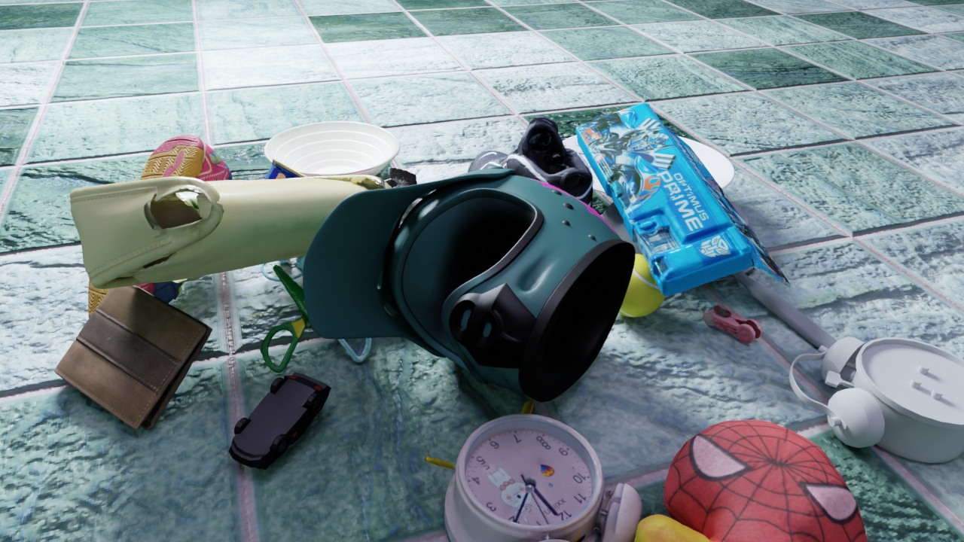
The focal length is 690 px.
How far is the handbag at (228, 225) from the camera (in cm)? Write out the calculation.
Edges: (74, 223), (386, 187)
Physical size ≈ 27.1 cm
Size in the image = √((386 − 74)² + (223 − 187)²) = 314 px
Distance from the camera = focal length × physical size / size in the image = 690 × 27.1 / 314 = 59.6 cm
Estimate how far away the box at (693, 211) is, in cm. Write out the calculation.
Edges: (577, 128), (786, 281)
Physical size ≈ 27.4 cm
Size in the image = √((786 − 577)² + (281 − 128)²) = 259 px
Distance from the camera = focal length × physical size / size in the image = 690 × 27.4 / 259 = 73.0 cm
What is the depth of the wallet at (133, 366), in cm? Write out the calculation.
Edges: (169, 304), (104, 408)
Physical size ≈ 10.5 cm
Size in the image = √((169 − 104)² + (408 − 304)²) = 123 px
Distance from the camera = focal length × physical size / size in the image = 690 × 10.5 / 123 = 58.9 cm
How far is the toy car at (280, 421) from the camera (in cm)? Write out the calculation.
Edges: (313, 378), (239, 463)
Physical size ≈ 9.0 cm
Size in the image = √((313 − 239)² + (463 − 378)²) = 113 px
Distance from the camera = focal length × physical size / size in the image = 690 × 9.0 / 113 = 55.0 cm
